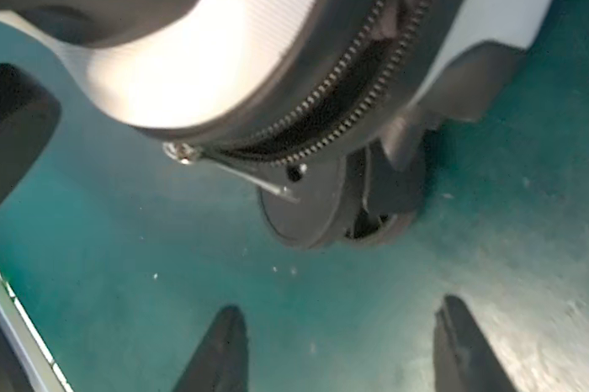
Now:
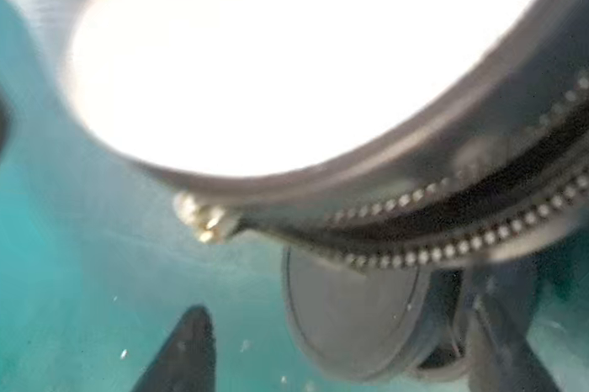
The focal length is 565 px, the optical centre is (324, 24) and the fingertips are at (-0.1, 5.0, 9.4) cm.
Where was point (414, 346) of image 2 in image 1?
[341, 216]
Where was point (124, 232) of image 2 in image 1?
[142, 187]
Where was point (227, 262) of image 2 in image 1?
[222, 196]
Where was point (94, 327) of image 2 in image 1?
[128, 262]
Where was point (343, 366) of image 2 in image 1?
[298, 240]
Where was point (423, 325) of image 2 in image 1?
[345, 202]
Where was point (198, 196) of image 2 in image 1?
[175, 142]
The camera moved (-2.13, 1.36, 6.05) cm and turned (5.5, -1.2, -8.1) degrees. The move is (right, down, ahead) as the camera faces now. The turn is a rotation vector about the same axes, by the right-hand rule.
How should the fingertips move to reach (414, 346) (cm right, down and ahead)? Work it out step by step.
Match in image 1: (341, 216)
Lens distortion: small
With the camera's turn undone = (341, 216) rotated by (-5.5, 1.2, 8.1) degrees = (321, 280)
Shift in x = 321 - 414 = -93 px
Pixels from centre = 321 - 324 = -3 px
Depth = (focal length * move right - pixels from centre * move ahead) / shift = (565 * (-2.13) - (-3) * 6.05) / (-93) = (-1203.45 - (-18.15)) / (-93) = -1185.3 / (-93) = 12.7 cm
Right of the camera: about 2.0 cm
Down from the camera: about 6.8 cm
Offset = (right, down, depth) - fingertips = (2.0, 6.8, 12.7) - (-0.1, 5.0, 9.4) = (2.1, 1.8, 3.3) cm
Would closing now pinch that exact spot? no
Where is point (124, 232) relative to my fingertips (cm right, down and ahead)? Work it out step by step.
Match in image 1: (142, 187)
Lens distortion: small
With the camera's turn undone = (142, 187) rotated by (-5.5, 1.2, 8.1) degrees = (124, 218)
Shift in y = 218 - 232 = -14 px
Pixels from centre = 218 - 24 = 194 px
Depth = (focal length * move down - pixels from centre * move ahead) / shift = (565 * 1.36 - 194 * 6.05) / (-14) = (768.4 - 1173.7) / (-14) = -405.3 / (-14) = 28.9 cm
Right of the camera: about -10.3 cm
Down from the camera: about 10.0 cm
Offset = (right, down, depth) - fingertips = (-10.3, 10.0, 28.9) - (-0.1, 5.0, 9.4) = (-10.2, 5.0, 19.5) cm
Would closing now pinch that exact spot? no
